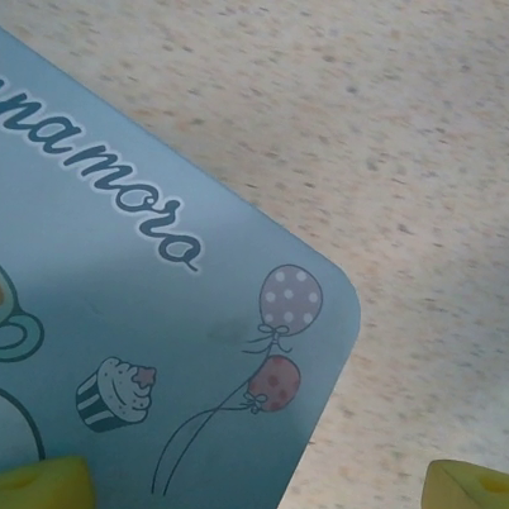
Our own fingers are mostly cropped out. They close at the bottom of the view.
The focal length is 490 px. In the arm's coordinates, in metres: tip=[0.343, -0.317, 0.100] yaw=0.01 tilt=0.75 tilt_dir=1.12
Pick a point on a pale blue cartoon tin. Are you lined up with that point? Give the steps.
Pale blue cartoon tin: pixel (60, 291)
Going straight down, the gripper lands at: (240, 477)
Error right in the image ≈ -0.037 m
Error up in the image ≈ 0.035 m
Image right, in the arm's axes = (cos(yaw), sin(yaw)) = (cos(0.01), sin(0.01)) = (1.000, 0.010)
Image up, in the arm's axes = (-sin(yaw), cos(yaw)) = (-0.010, 1.000)
Move = error right · image right + error up · image up = -0.037 · (1.000, 0.010) + 0.035 · (-0.010, 1.000) = (-0.037, 0.035) m
Target = tip + move = (0.343, -0.317) + (-0.037, 0.035) = (0.306, -0.282) m
Length of the move = √((-0.037)² + 0.035²) = 0.051 m
Lined up (within 0.02 m)? 0.051 ≥ 0.02, so no
